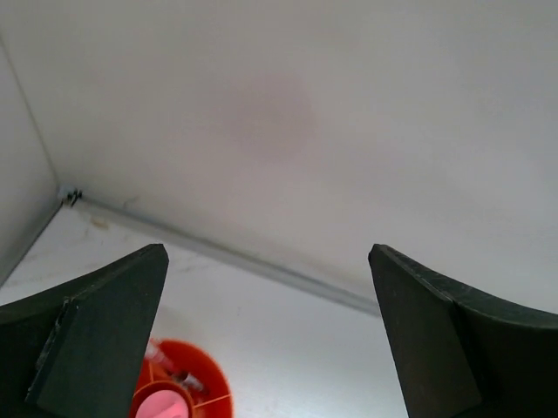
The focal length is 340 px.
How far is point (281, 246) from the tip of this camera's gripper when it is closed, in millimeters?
387

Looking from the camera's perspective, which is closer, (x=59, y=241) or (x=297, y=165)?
(x=297, y=165)

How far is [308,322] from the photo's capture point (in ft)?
1.764

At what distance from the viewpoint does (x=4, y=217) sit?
17.16 inches

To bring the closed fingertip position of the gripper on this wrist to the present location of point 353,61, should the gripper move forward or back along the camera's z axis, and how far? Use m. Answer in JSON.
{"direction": "forward", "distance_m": 0.123}

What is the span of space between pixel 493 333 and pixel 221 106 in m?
0.320

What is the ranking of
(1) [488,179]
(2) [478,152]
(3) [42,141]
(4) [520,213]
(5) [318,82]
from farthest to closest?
(3) [42,141] > (4) [520,213] > (1) [488,179] > (2) [478,152] > (5) [318,82]

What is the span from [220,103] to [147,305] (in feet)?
0.825

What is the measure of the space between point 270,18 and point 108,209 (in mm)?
406

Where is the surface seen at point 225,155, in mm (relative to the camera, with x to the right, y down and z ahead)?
(-65, -68, 395)

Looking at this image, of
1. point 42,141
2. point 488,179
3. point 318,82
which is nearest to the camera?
point 318,82

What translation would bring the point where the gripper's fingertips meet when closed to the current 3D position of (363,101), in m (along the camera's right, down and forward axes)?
(0.078, -0.115, 0.149)

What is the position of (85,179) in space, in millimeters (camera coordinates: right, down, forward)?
(-294, -51, 509)

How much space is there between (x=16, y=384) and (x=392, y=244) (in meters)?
0.443

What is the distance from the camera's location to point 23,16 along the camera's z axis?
305 millimetres

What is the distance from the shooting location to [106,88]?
352 mm

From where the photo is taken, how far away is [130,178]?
0.478 metres

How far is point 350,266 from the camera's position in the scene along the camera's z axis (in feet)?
1.768

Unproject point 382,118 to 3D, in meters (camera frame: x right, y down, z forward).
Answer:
(0.092, -0.086, 0.309)

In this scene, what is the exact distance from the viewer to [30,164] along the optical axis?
1.466 ft

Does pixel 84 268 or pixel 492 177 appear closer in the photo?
pixel 492 177

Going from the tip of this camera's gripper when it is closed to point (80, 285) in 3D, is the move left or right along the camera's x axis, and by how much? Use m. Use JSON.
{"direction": "left", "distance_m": 0.053}

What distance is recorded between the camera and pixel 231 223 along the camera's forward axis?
0.514 m

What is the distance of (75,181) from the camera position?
1.698 ft

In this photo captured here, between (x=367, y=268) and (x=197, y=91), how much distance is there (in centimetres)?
36.0

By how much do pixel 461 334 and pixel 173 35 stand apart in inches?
12.14
